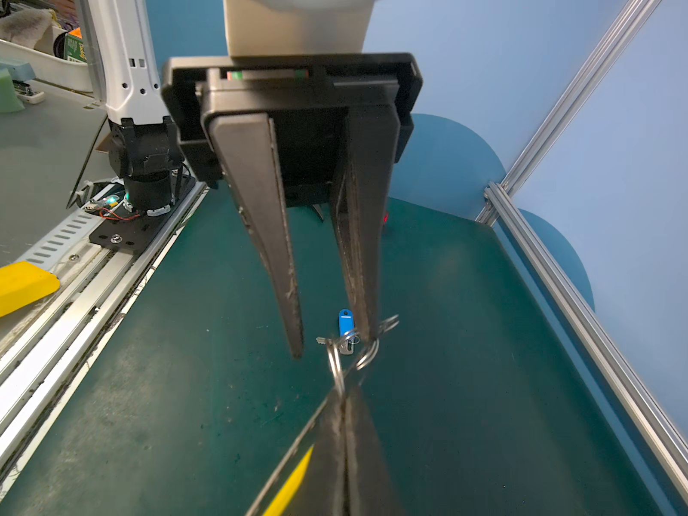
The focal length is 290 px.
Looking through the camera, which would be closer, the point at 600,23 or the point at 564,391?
the point at 564,391

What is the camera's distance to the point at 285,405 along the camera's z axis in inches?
13.72

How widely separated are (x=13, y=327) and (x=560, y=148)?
0.977 m

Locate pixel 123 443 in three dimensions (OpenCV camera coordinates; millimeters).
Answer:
(-209, 163, 281)

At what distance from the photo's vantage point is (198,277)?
16.71 inches

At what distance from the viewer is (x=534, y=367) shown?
514 mm

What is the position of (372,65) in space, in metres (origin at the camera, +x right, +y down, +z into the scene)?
(0.012, -0.077, 0.118)

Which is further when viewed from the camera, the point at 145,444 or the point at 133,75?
the point at 133,75

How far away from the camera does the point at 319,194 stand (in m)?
0.148

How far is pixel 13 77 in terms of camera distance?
20.61 inches

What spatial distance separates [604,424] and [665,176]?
38.4 centimetres

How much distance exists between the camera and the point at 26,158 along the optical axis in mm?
460

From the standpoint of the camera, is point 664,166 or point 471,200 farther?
point 471,200

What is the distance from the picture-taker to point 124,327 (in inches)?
13.71

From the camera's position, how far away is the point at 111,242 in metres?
0.404

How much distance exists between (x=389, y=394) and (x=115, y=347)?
1.103ft

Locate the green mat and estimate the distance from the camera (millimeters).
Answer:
(173, 379), 328 millimeters

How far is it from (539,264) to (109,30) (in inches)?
30.19

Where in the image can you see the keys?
(345, 323)
